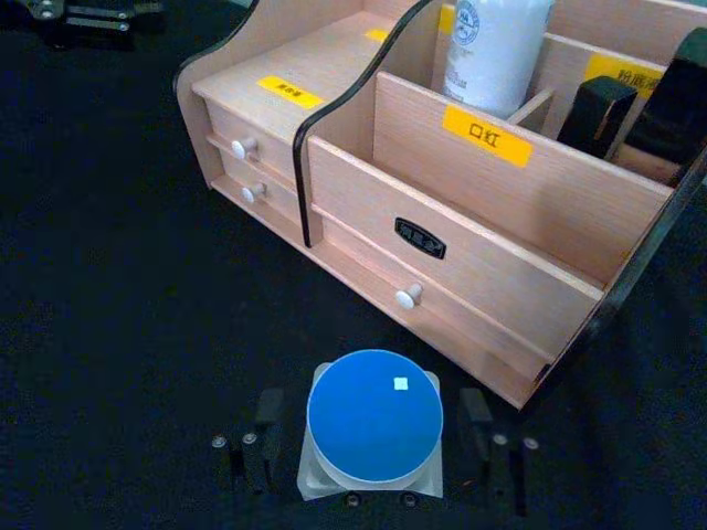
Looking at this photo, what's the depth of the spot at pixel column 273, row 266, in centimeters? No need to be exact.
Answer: 29
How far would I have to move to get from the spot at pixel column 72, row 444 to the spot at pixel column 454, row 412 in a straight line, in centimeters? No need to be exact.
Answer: 20
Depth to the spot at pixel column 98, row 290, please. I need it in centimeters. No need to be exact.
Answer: 28
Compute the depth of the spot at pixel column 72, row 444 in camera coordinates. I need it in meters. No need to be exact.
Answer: 0.22
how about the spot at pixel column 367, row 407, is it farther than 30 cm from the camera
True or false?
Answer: False
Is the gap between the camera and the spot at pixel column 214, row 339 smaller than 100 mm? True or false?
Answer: False
